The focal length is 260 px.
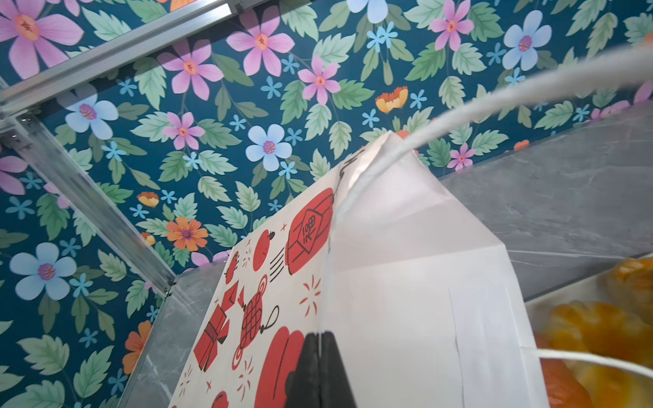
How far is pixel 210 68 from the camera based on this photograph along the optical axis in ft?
1.38

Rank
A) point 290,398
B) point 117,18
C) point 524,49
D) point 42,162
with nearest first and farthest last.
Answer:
point 290,398 → point 117,18 → point 42,162 → point 524,49

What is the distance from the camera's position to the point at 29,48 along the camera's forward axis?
0.37 meters

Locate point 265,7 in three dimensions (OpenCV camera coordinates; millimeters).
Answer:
(-94, -283, 392)

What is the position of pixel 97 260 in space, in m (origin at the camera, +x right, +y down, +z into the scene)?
(-0.436, 0.101, 0.487)

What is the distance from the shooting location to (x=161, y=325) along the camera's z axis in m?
0.48

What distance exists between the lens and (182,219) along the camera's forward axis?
21.52 inches

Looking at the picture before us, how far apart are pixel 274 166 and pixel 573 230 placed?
48.3cm

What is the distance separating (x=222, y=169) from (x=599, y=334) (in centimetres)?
55.2

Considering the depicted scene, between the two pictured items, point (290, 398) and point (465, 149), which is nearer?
point (290, 398)

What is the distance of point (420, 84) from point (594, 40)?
32.3 centimetres

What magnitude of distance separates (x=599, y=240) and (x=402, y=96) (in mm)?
346

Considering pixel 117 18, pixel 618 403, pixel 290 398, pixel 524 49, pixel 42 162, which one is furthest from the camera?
pixel 524 49

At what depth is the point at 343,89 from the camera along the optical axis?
18.38 inches

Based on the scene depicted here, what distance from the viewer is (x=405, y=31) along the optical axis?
43.5cm

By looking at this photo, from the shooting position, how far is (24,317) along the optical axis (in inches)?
14.26

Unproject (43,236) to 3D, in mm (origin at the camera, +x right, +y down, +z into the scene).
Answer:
(-462, 49, 414)

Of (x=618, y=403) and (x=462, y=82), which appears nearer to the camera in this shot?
(x=618, y=403)

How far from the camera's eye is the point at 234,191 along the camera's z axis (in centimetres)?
53.1

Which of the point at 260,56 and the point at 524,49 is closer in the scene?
the point at 260,56

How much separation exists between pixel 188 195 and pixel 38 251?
0.23 meters

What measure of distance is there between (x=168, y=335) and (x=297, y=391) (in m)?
0.50

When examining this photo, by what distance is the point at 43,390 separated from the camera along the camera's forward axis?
0.36 metres
